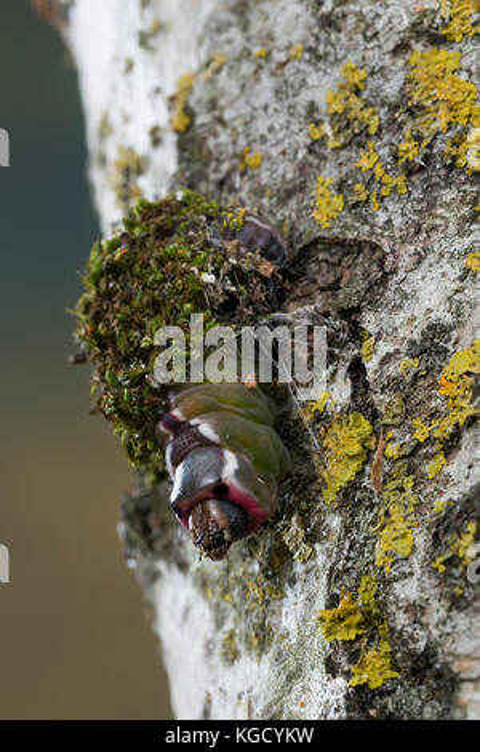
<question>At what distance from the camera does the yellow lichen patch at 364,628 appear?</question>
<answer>Roughly 142 mm.</answer>
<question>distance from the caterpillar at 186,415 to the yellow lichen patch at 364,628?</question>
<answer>Roughly 32 mm.</answer>
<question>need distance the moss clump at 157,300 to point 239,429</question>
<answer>Roughly 22 mm.</answer>
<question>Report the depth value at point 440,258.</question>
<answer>Roughly 152 mm.</answer>
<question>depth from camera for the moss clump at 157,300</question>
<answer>Roughly 164 mm.</answer>
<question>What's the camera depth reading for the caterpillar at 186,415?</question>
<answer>Roughly 156 mm.</answer>
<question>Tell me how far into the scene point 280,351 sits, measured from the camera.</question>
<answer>Roughly 163 mm.</answer>
